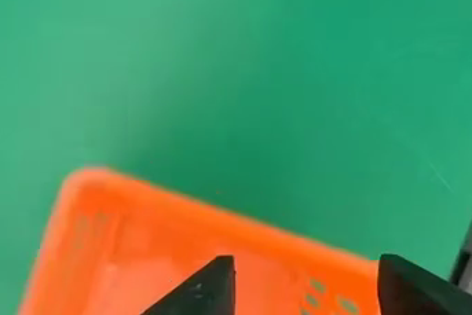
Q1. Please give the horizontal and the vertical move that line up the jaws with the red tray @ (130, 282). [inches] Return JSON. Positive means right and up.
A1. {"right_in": -2.8, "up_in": -1.8}

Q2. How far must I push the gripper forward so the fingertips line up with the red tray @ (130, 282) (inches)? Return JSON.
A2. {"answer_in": 3.0}

